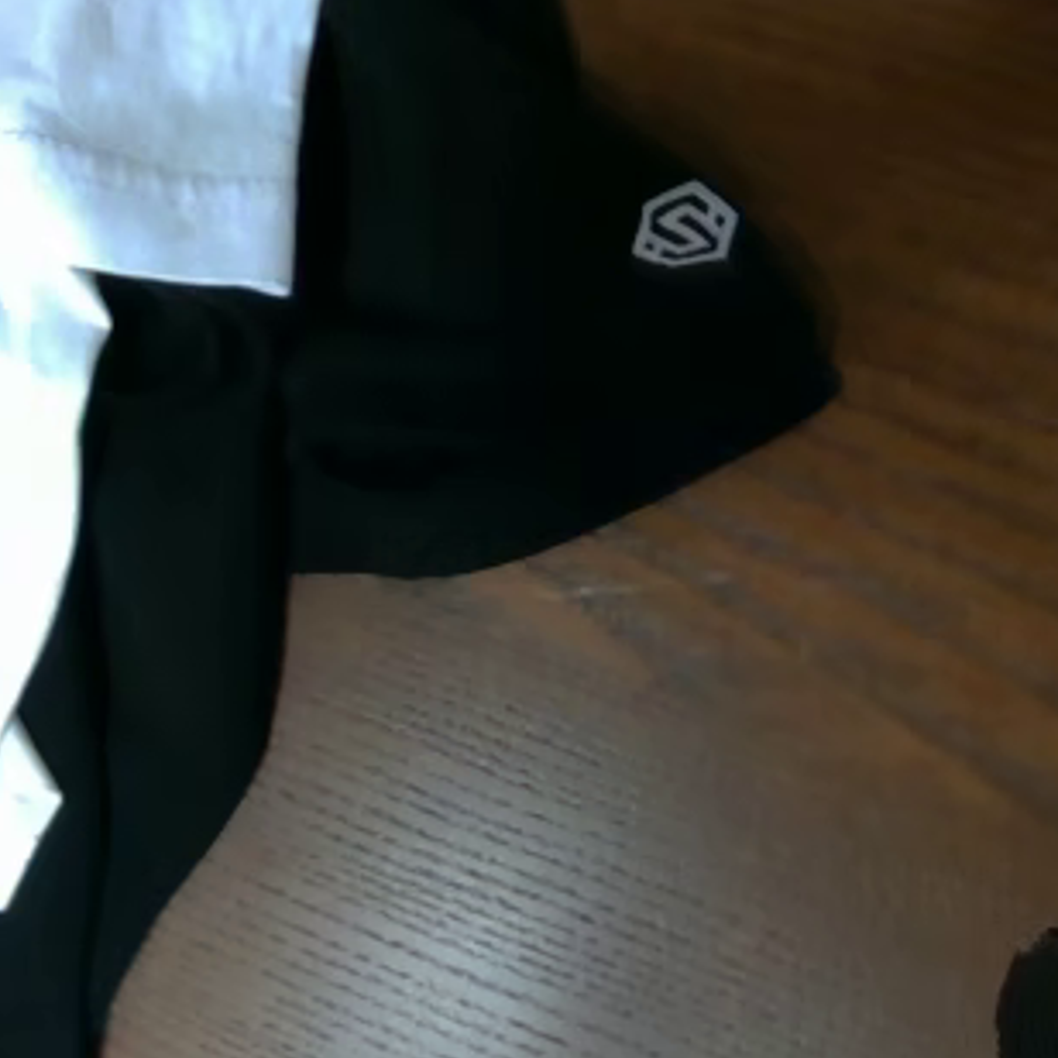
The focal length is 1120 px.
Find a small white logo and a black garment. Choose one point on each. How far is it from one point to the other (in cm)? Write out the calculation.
Small white logo: at (688, 221), depth ≈ 20.4 cm
Black garment: at (407, 424), depth ≈ 21.0 cm
Gap across the image ≈ 6.3 cm
Depth gap = 21.0 - 20.4 = 0.6 cm
Total distance = √(gap across the image² + depth gap²) = √(6.3² + 0.6²) = 6.3 cm
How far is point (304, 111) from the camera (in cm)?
20.4
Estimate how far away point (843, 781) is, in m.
0.218
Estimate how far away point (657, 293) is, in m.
0.204
